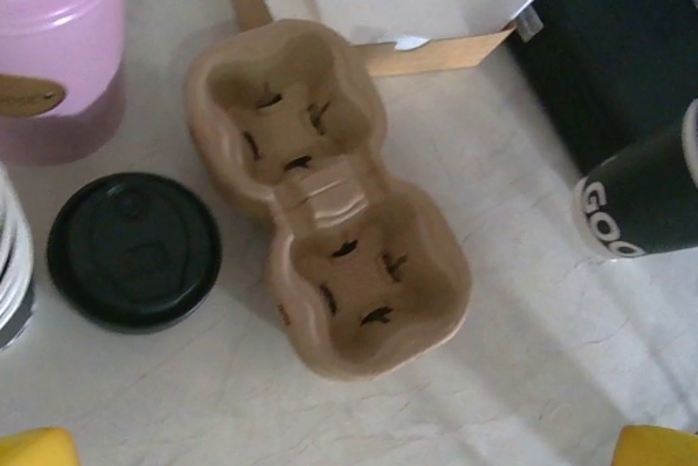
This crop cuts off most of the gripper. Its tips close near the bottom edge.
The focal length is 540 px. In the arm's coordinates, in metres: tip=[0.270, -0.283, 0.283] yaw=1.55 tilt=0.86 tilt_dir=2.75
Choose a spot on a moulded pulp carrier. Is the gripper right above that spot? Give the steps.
Moulded pulp carrier: pixel (327, 198)
Going straight down, the gripper lands at: (178, 444)
Gap right in the image ~ 0.062 m
Gap up in the image ~ 0.132 m
Image right, in the arm's axes = (cos(yaw), sin(yaw)) = (cos(1.55), sin(1.55)) = (0.021, 1.000)
Image up, in the arm's axes = (-sin(yaw), cos(yaw)) = (-1.000, 0.021)
Move = gap right * image right + gap up * image up = 0.062 * (0.021, 1.000) + 0.132 * (-1.000, 0.021) = (-0.131, 0.065) m
New position = tip + move = (0.270, -0.283) + (-0.131, 0.065) = (0.139, -0.218) m
Distance to move = sqrt((-0.131)**2 + 0.065**2) = 0.146 m
Lined up (within 0.02 m)? 0.146 >= 0.02, so no
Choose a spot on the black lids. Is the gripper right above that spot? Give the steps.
Black lids: pixel (132, 251)
Going straight down, the gripper lands at: (178, 444)
Gap right in the image ~ -0.038 m
Gap up in the image ~ 0.095 m
Image right, in the arm's axes = (cos(yaw), sin(yaw)) = (cos(1.55), sin(1.55)) = (0.021, 1.000)
Image up, in the arm's axes = (-sin(yaw), cos(yaw)) = (-1.000, 0.021)
Move = gap right * image right + gap up * image up = -0.038 * (0.021, 1.000) + 0.095 * (-1.000, 0.021) = (-0.096, -0.036) m
New position = tip + move = (0.270, -0.283) + (-0.096, -0.036) = (0.174, -0.319) m
Distance to move = sqrt((-0.096)**2 + (-0.036)**2) = 0.103 m
Lined up (within 0.02 m)? 0.103 >= 0.02, so no
